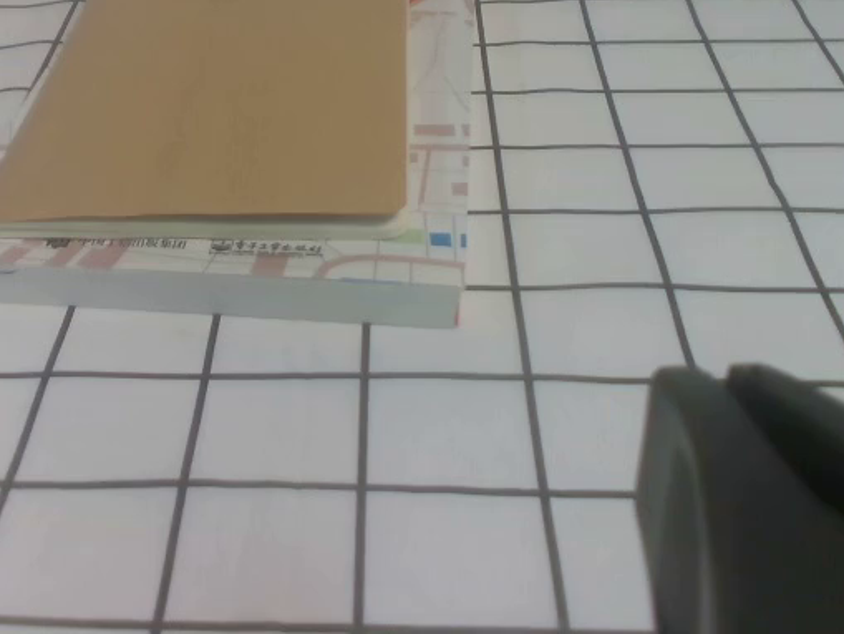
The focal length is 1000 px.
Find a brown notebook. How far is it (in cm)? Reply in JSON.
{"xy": [224, 85], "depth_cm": 37.6}
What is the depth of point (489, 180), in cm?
37.0
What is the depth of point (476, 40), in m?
0.446
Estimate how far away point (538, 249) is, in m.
0.339
